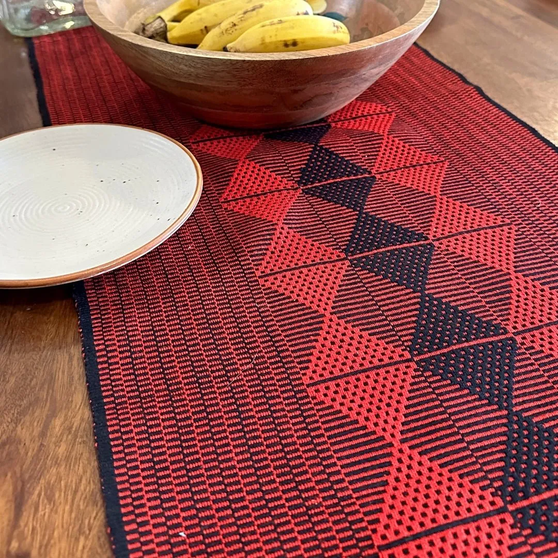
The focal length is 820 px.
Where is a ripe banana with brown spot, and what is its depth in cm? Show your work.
Location: (292, 34)
Edges: (227, 44), (347, 30)
Size in the image = √((347 − 227)² + (44 − 30)²) = 121 px
Real size ≈ 14.5 cm
Depth = focal length × real size ÷ size in the image = 820 × 14.5 ÷ 121 = 98.3 cm
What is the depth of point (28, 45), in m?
1.44
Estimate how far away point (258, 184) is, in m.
1.02
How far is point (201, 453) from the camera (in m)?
0.73
